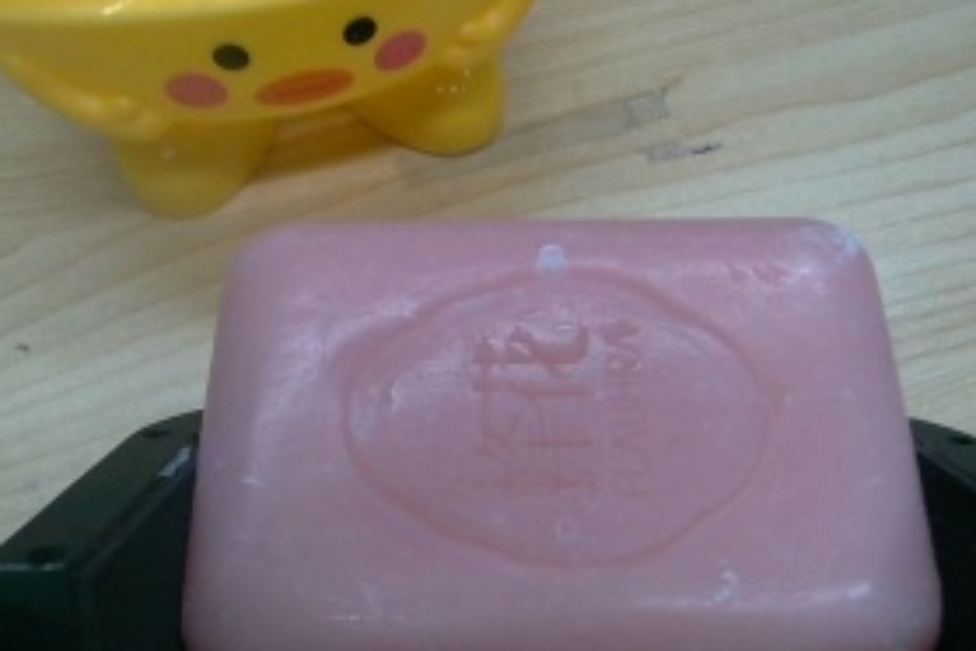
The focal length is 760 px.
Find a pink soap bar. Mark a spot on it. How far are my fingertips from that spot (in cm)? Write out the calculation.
Where the fingertips would meet: pixel (533, 457), depth ≈ 11.4 cm
Pink soap bar: pixel (557, 488), depth ≈ 7.5 cm
Ahead = object depth - fingertip depth = 7.5 - 11.4 = -3.9 cm
Right of the fingertips ≈ -0.1 cm
Down from the fingertips ≈ 0.1 cm
Distance = √(ahead² + right² + down²) = √((-3.9)² + (-0.1)² + 0.1²) = 3.9 cm
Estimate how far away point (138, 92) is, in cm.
12.9
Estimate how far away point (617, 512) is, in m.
0.07
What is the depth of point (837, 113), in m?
0.18
